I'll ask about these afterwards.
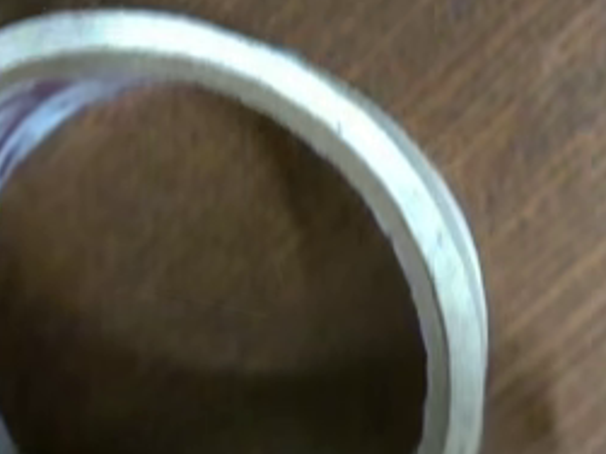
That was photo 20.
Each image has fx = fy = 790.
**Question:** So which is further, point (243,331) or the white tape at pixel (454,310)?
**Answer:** point (243,331)

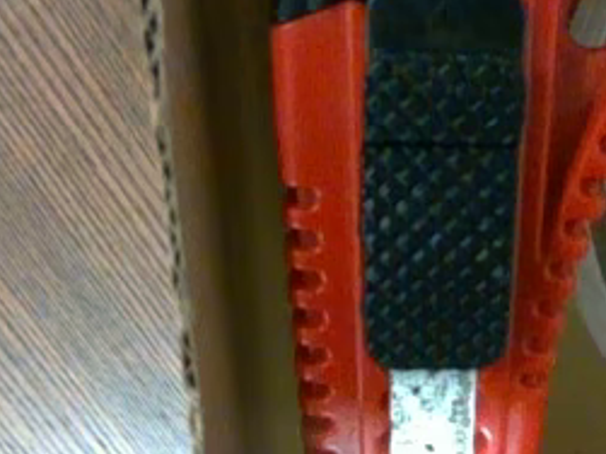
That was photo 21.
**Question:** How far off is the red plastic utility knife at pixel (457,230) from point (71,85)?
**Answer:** 0.118 m

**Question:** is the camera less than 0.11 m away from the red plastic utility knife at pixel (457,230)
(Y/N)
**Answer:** Y

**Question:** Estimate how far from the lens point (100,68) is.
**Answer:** 0.165 m

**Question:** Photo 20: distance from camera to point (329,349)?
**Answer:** 0.122 m

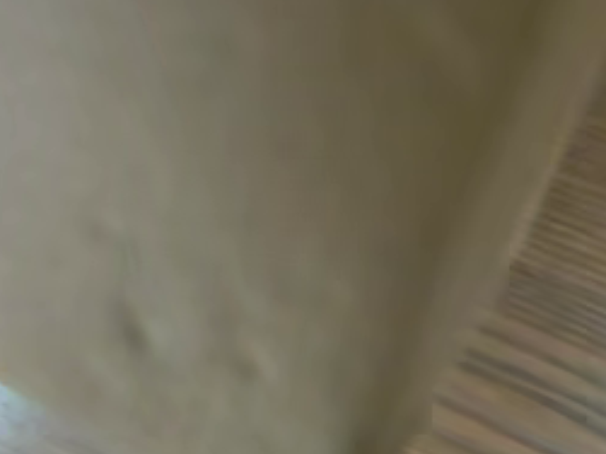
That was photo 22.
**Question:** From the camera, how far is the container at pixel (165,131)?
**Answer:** 0.201 m

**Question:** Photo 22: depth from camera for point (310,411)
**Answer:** 0.203 m

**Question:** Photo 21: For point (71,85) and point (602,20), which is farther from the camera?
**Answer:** point (71,85)

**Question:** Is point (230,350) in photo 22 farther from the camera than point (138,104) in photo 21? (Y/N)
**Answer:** Y

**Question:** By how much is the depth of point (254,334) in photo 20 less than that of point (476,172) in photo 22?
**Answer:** 0.041 m

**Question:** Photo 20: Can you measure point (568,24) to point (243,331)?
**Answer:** 0.068 m

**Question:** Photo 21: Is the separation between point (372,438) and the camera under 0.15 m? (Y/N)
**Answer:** Y

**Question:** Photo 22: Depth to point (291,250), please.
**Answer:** 0.194 m

